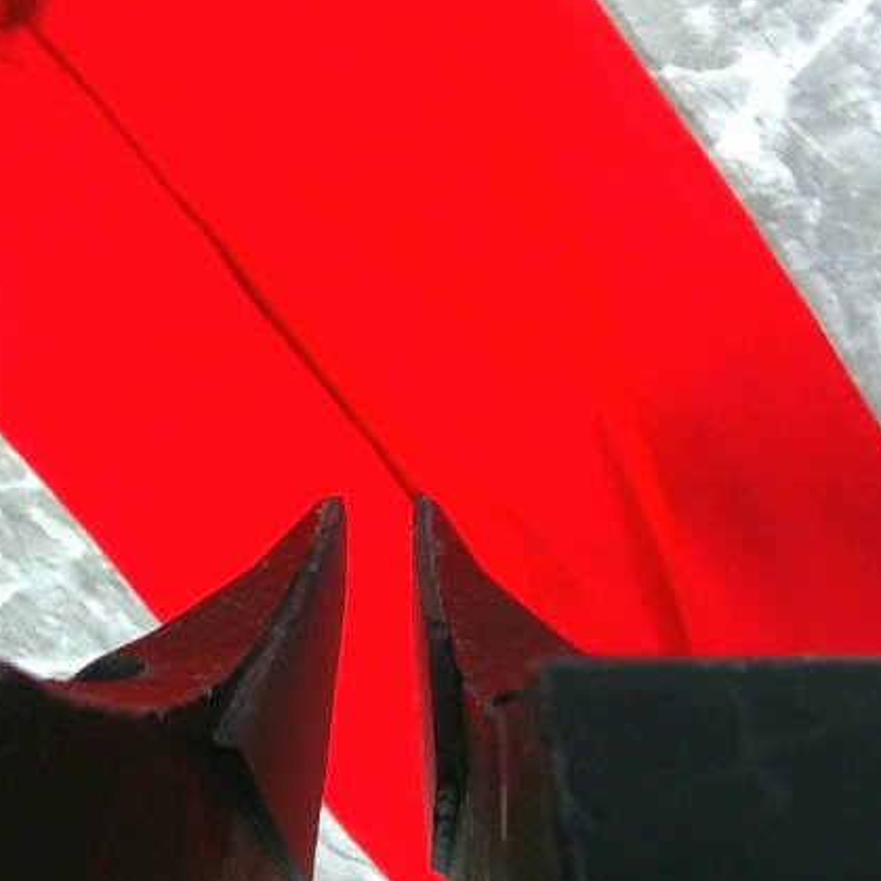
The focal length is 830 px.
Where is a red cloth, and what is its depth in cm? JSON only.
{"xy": [270, 215], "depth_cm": 24.0}
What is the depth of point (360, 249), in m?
0.237
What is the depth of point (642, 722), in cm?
3.2
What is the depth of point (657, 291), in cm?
22.5
